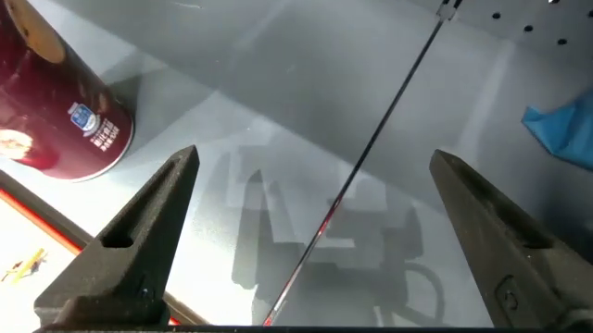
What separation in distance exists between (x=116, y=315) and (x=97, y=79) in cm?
16.6

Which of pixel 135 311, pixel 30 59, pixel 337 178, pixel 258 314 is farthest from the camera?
pixel 337 178

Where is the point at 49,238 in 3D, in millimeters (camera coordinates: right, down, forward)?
(-150, 45, 184)

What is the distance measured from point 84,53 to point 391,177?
262mm

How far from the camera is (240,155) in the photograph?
0.705 feet

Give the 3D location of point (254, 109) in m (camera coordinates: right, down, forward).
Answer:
(-0.031, -0.043, 0.232)

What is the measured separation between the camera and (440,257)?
192mm

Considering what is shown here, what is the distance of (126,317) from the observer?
2.43 inches

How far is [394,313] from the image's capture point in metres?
0.177

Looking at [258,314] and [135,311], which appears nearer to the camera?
[135,311]

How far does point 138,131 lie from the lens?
0.218 metres

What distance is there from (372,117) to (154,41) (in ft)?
0.628

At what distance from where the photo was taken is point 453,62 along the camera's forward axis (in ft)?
0.852

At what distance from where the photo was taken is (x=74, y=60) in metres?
0.157

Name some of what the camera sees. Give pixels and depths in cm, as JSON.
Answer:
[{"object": "can", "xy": [55, 101], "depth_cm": 14.5}]

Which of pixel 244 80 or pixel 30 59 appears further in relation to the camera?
pixel 244 80

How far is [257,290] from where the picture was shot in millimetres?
178

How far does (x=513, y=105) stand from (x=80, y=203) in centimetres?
32.6
